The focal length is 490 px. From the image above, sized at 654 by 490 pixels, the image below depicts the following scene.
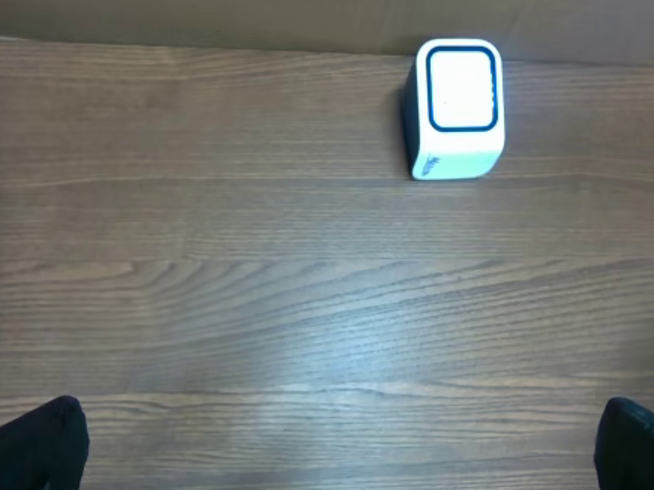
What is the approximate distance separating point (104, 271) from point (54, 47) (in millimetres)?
267

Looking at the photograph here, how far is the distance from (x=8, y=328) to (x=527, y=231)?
20.55 inches

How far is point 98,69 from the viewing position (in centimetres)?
53.4

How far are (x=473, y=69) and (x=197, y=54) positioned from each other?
0.991 ft

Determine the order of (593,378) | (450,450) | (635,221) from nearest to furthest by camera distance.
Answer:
(450,450) < (593,378) < (635,221)

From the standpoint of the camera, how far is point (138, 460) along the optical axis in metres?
0.42

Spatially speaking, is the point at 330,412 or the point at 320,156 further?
the point at 320,156

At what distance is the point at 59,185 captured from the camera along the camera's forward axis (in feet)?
1.60

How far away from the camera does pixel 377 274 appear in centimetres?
49.3

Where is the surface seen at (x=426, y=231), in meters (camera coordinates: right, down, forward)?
(0.105, -0.014, 0.513)

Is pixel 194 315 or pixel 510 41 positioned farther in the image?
pixel 510 41

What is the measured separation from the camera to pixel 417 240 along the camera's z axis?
0.51 m

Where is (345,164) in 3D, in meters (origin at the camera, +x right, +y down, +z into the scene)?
(0.020, -0.087, 0.529)

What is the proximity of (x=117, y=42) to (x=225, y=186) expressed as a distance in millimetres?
212

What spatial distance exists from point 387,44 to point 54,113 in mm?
374

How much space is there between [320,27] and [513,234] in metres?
0.31

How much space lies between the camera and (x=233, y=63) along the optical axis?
1.817 ft

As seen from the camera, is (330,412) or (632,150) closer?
(330,412)

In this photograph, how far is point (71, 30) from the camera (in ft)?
1.75

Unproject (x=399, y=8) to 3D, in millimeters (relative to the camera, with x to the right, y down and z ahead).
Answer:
(78, -254, 523)

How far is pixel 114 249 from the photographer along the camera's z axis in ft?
1.56

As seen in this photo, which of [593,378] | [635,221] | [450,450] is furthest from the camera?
[635,221]

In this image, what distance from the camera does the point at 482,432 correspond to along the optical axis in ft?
1.49
